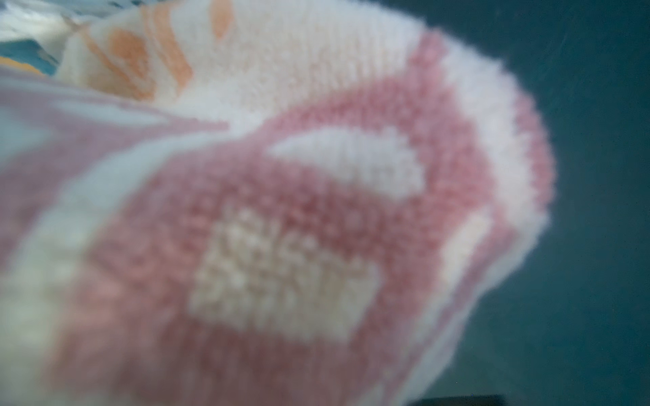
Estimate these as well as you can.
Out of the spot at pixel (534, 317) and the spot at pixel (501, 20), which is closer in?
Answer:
the spot at pixel (501, 20)
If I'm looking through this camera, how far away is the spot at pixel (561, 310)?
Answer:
approx. 7.8 inches
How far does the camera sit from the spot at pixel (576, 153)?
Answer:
approx. 6.4 inches
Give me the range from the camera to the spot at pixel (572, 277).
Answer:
approx. 7.4 inches
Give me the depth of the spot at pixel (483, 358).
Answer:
approx. 8.5 inches
